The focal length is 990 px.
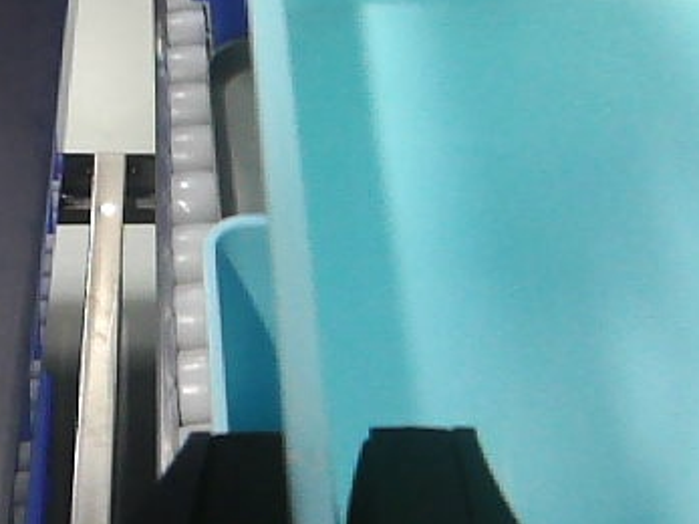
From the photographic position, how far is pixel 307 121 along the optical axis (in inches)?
8.77

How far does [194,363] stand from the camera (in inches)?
16.06

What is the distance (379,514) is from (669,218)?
14.4 cm

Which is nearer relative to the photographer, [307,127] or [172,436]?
[307,127]

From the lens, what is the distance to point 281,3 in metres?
0.14

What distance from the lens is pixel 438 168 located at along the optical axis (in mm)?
219

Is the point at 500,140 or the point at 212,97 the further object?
the point at 212,97

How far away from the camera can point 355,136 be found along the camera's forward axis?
0.726ft

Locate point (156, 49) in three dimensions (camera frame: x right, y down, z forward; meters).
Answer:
(-0.109, -0.119, 0.551)

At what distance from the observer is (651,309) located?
0.21 m

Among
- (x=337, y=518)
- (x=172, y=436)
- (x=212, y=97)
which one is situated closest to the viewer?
(x=337, y=518)

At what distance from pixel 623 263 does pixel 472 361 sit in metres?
0.04

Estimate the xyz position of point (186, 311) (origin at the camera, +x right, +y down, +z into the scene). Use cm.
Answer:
(-7.1, 2.1, 42.9)

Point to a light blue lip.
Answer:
(232, 317)

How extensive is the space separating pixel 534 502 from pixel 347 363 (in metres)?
0.05

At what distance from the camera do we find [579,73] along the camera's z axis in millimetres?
229

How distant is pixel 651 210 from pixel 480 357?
1.99 inches

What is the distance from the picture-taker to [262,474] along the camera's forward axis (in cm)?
10.2
